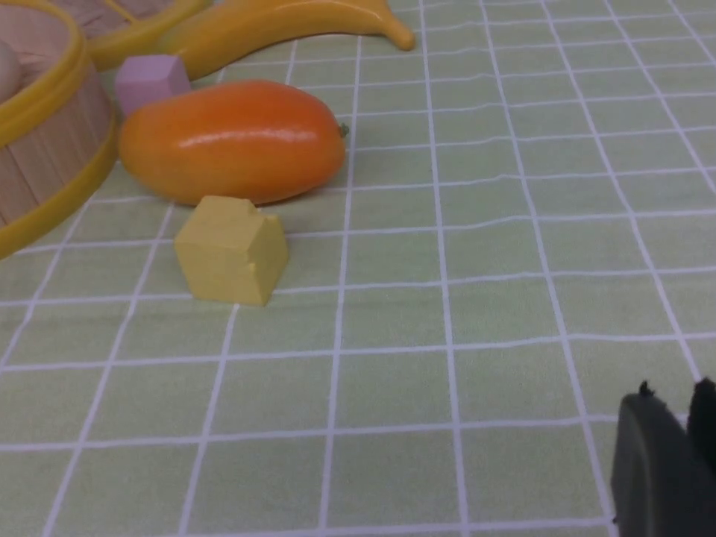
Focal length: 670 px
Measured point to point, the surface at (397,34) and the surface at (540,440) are 33.9cm apart.
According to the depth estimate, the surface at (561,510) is 22.6cm from the camera.
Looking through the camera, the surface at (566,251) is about 32.0cm away.
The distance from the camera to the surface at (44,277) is 34.9cm.
